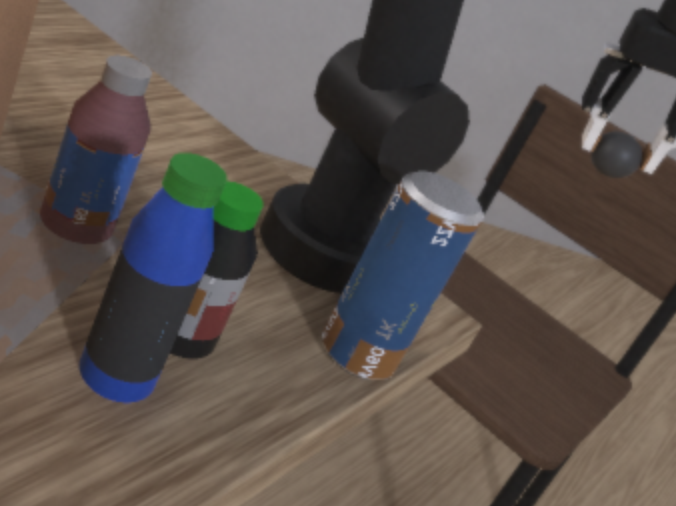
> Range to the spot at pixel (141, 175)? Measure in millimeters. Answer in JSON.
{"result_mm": 676}
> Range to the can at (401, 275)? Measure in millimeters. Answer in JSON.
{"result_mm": 546}
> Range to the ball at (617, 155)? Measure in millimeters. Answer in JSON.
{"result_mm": 816}
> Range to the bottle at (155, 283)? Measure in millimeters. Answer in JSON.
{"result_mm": 438}
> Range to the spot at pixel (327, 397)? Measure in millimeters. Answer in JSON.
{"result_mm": 561}
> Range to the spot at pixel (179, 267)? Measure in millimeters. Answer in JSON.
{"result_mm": 435}
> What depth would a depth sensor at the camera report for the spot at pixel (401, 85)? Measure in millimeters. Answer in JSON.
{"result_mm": 584}
